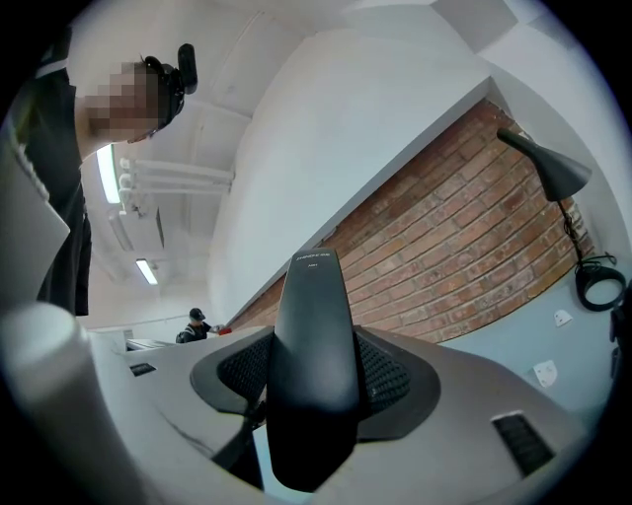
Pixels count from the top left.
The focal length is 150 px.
Prompt: How far off is the handset at (311,295) from whoever took this picture? Round it.
Response: 11 cm

Prompt: How far off is the spot at pixel (179,301) from whoever took this picture? Round it.
Response: 321 cm

Prompt: How far off is the spot at pixel (266,258) from whoever took this picture? Round it.
Response: 105 cm

Prompt: How far off is the spot at pixel (192,208) from whoever took this picture? Round it.
Response: 201 cm

Prompt: How far off is the spot at pixel (369,179) from whoever took this picture? Round it.
Response: 49 cm

Prompt: How far off is the spot at pixel (251,226) from whoever took this picture? Round it.
Response: 122 cm

Prompt: Tell me the distance from the camera to the spot at pixel (305,357). Round it.
Response: 9 cm

